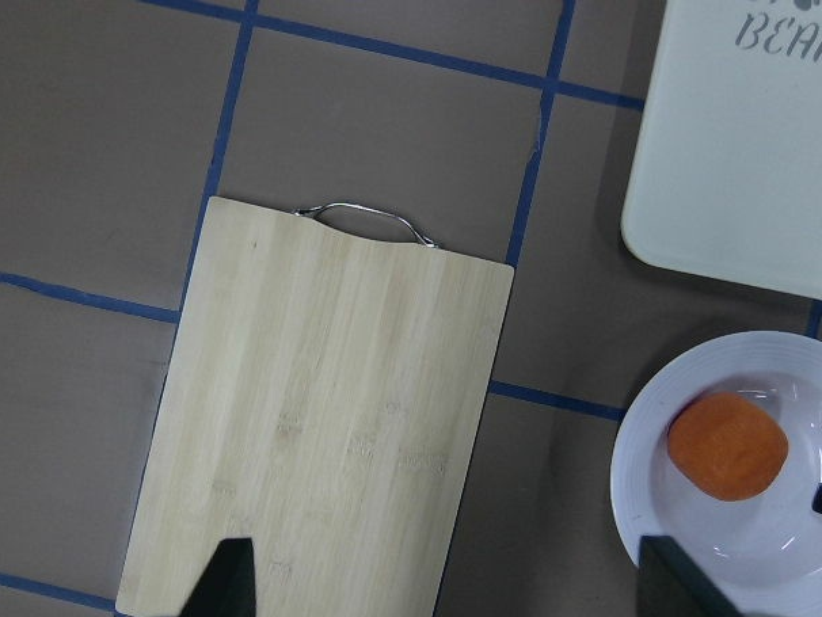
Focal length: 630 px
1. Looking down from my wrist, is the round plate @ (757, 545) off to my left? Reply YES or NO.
NO
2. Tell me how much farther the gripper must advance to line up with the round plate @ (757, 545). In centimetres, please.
Looking down the gripper's axis, the fingertips are behind the round plate @ (757, 545) by 31.9cm.
